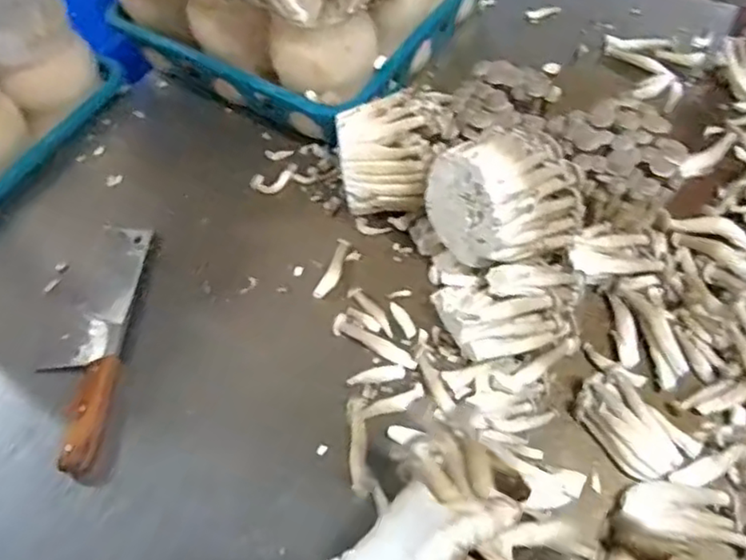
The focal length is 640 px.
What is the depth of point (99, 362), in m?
0.704
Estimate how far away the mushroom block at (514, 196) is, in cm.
67.0
